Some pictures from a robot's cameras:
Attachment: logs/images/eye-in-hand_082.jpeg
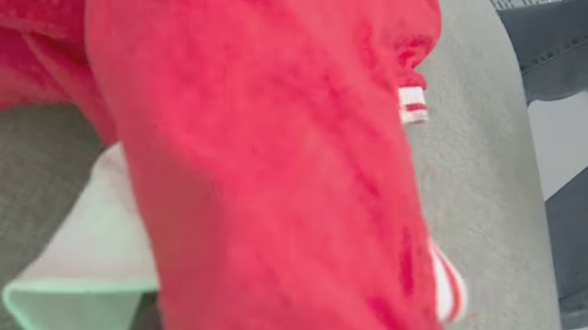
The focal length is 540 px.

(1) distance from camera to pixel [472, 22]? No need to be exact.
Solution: 345 mm
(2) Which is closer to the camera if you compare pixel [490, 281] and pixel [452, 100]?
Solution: pixel [490, 281]
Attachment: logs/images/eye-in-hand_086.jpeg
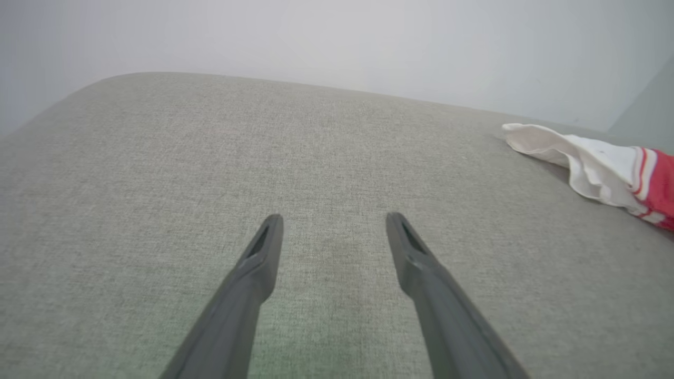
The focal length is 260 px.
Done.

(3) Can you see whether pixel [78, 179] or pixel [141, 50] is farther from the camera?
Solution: pixel [141, 50]
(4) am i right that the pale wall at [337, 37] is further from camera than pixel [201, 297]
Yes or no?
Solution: yes
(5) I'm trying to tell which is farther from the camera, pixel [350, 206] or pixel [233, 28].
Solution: pixel [233, 28]
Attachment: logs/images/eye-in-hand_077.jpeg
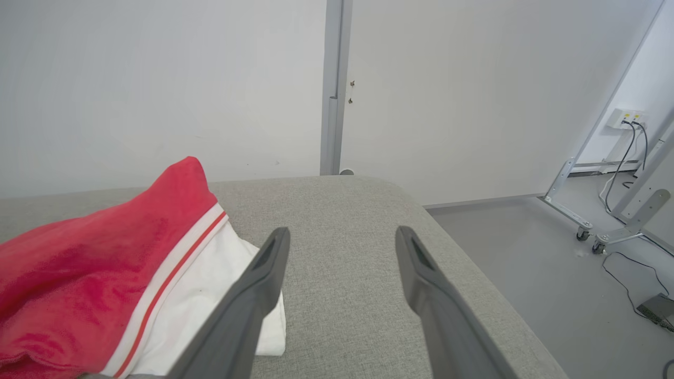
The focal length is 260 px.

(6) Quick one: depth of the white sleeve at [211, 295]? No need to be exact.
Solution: 214 mm
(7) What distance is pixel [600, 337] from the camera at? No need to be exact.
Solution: 573 mm
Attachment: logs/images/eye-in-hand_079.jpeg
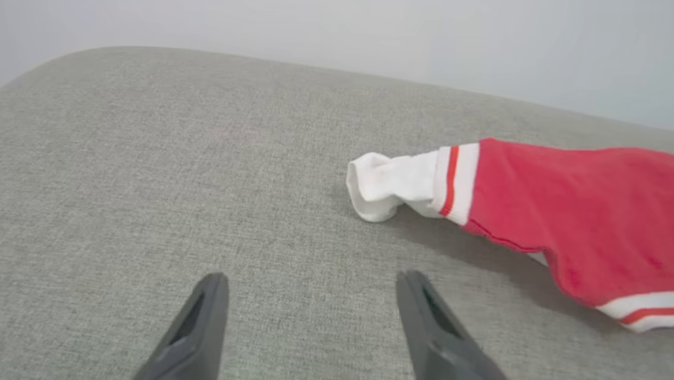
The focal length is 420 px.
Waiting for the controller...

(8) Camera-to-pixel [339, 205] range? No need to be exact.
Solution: 220 mm
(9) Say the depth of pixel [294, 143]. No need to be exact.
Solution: 263 mm
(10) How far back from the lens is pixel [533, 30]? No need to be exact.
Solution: 479 mm
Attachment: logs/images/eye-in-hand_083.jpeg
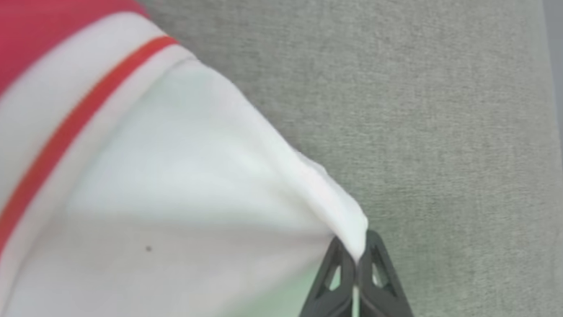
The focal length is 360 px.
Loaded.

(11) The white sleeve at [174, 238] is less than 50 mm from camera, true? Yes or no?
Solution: no
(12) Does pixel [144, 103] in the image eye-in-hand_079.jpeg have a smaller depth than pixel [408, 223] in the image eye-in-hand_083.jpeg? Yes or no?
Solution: no
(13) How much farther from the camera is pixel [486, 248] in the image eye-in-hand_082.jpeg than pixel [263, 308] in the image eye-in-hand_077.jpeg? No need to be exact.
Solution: 176 mm
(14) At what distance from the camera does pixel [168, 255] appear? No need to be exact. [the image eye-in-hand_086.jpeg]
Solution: 146 mm
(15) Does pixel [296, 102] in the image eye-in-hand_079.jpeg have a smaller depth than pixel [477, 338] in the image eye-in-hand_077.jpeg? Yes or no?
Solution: no
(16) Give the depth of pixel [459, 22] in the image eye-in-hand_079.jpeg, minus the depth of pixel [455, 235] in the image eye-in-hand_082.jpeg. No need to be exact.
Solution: 245 mm
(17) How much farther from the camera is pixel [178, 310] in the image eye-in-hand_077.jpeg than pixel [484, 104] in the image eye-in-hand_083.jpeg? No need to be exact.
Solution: 46 mm
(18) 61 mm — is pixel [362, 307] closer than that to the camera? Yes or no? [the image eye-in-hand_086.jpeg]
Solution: no
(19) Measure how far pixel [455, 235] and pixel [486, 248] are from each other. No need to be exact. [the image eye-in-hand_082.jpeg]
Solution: 23 mm
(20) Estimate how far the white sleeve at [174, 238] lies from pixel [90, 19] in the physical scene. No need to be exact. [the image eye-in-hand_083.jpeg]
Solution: 66 mm
